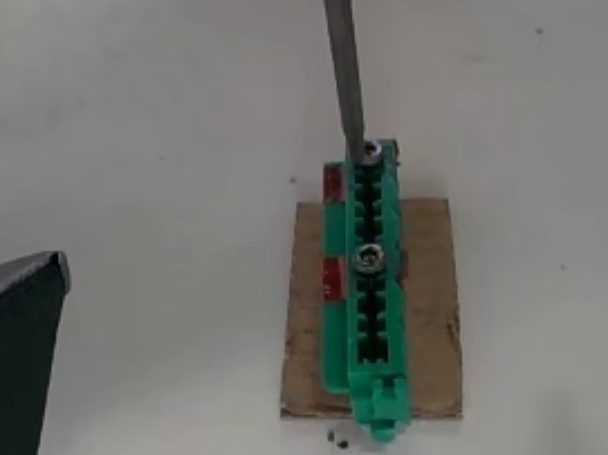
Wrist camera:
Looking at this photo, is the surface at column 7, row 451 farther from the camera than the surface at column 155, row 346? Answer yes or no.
No.
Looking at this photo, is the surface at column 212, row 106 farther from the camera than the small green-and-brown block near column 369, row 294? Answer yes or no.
Yes.
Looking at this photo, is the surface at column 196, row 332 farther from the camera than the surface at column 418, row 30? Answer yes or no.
No.
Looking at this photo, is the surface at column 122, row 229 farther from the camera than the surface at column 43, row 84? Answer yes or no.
No.
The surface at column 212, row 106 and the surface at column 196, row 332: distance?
Approx. 5.0 cm.
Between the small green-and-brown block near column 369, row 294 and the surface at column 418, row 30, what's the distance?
Approx. 7.3 cm.
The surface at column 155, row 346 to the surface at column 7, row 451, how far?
Approx. 6.4 cm.
